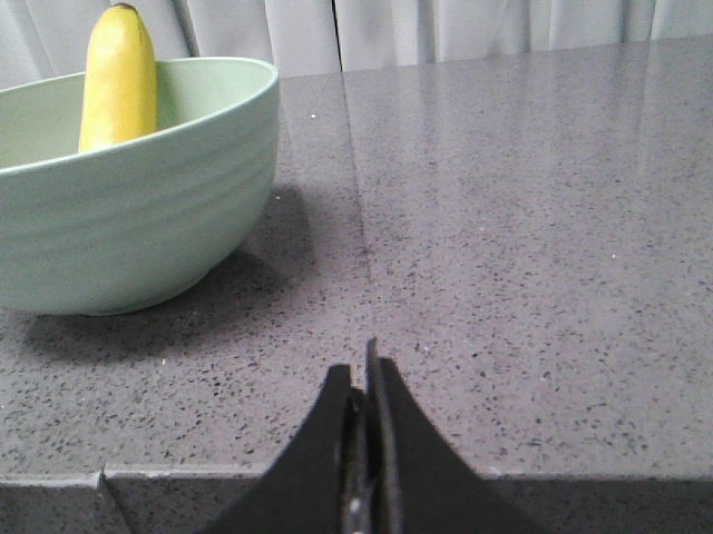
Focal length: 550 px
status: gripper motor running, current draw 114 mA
Q1. What is the direct line distance between the bowl at (123, 211) and the spot at pixel (423, 238)? (in centimeters) Tell me briefly.
A1. It comes to 17 cm.

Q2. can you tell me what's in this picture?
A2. a pale green bowl with a yellow object in it sits on a speckled counter, with dark gripper jaws at the bottom and a white panelled wall behind.

Q3. Of the bowl at (123, 211) and the spot at (118, 76), which one is farther from the camera? Tell me briefly.
A3. The spot at (118, 76), it's more distant.

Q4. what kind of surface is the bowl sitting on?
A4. a speckled grey stone-look countertop

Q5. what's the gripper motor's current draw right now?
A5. 114 mA

Q6. Please give distance of the spot at pixel (611, 510) from the spot at (118, 76). (in centimeters) Tell me briefly.
A6. About 32 cm, straight-line.

Q7. What's the range from the camera to the spot at pixel (423, 238)? (in centimeters) Tell me briefly.
A7. Close to 32 cm.

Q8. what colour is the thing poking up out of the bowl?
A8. yellow

